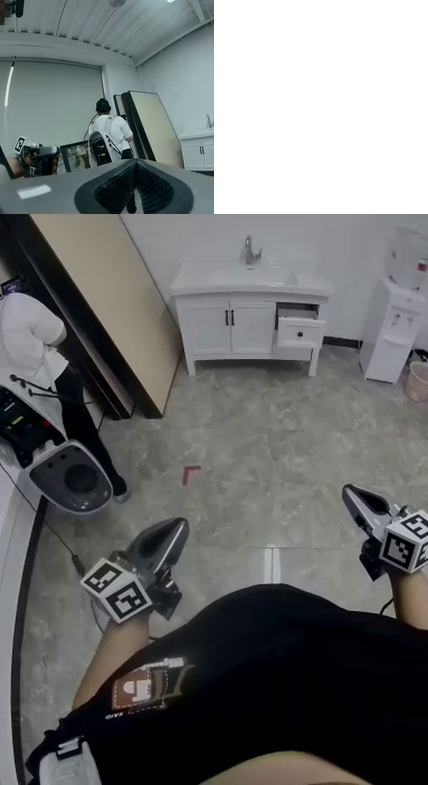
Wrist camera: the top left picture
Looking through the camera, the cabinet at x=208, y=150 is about 0.86 m away.
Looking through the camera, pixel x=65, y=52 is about 1.85 m away.
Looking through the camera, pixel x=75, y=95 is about 1.98 m away.
